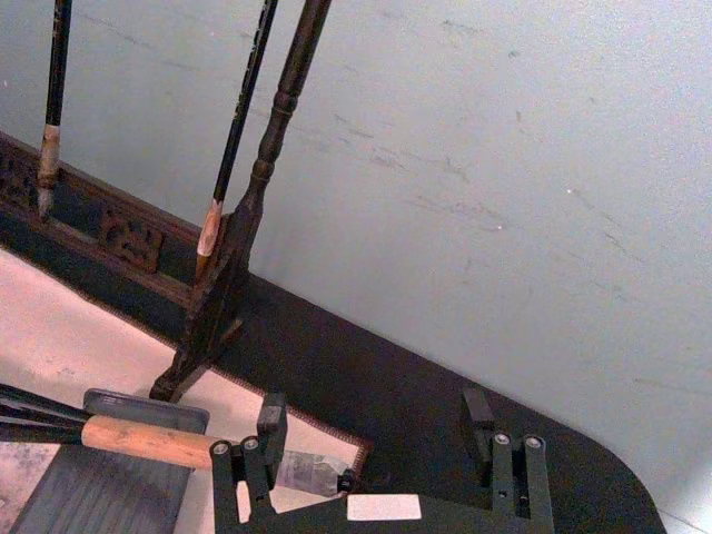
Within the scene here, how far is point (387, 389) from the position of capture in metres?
0.386

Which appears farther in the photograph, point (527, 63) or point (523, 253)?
point (523, 253)

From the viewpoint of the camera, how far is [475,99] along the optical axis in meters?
0.364

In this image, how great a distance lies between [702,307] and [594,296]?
8.5 centimetres

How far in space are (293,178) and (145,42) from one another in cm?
19.5

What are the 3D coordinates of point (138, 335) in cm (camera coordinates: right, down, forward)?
(-16.4, 5.2, 33.2)

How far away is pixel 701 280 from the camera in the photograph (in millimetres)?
366

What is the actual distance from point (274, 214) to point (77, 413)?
29.0cm

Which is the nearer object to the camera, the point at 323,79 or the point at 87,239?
the point at 87,239

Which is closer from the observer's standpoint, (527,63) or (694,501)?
(527,63)

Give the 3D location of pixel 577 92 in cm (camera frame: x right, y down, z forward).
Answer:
(17.7, -13.8, 34.3)

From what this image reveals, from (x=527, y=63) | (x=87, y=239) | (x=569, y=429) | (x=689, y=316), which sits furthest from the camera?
(x=569, y=429)

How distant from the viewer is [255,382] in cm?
33.8

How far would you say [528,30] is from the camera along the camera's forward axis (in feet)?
1.106

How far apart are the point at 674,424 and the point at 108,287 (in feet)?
1.745

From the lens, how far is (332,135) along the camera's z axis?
407 mm

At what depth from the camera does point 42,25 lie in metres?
0.448

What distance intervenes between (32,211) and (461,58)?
346 millimetres

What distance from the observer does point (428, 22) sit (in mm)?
354

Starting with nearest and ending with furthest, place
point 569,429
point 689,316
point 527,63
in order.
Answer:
point 527,63, point 689,316, point 569,429

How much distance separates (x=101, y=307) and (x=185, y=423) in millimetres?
168

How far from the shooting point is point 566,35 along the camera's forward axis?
13.05 inches

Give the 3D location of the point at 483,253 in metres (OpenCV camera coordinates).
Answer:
(0.121, -0.013, 0.407)
